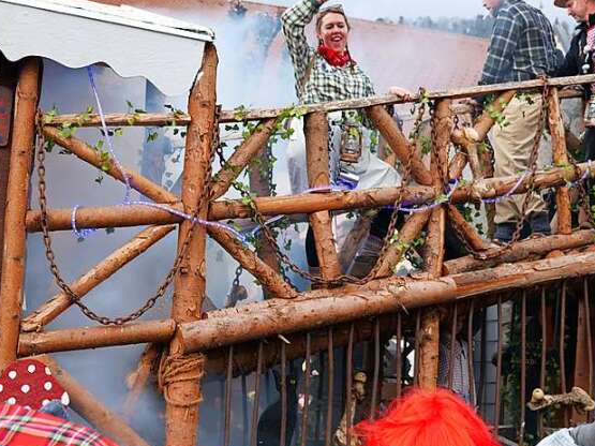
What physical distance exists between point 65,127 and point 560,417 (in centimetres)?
372

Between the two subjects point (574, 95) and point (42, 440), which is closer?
point (42, 440)

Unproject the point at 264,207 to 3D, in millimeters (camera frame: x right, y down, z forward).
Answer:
(-178, -83, 5711)

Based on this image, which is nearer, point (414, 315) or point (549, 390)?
point (414, 315)

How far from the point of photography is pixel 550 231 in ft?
25.9

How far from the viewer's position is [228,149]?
20.1 feet

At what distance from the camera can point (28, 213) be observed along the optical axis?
16.6 ft

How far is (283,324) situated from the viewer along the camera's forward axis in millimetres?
5653

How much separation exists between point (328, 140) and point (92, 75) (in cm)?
150

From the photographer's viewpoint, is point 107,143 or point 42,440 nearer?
point 42,440

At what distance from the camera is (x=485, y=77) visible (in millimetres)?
7982

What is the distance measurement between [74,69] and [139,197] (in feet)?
2.49

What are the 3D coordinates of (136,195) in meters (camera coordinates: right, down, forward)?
(-0.83, -0.14, 5.47)

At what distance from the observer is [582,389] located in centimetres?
697

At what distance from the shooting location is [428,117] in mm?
6911

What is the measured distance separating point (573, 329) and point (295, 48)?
2.82 m

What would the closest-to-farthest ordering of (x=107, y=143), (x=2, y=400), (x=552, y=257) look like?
(x=2, y=400) → (x=107, y=143) → (x=552, y=257)

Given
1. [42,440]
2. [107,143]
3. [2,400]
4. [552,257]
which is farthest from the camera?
[552,257]

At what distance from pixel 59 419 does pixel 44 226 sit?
3.24m

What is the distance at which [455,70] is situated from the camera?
751 inches

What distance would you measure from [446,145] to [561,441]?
380cm

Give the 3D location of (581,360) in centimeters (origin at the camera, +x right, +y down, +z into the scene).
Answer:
(191, 93, 730)

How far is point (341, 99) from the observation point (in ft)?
23.4
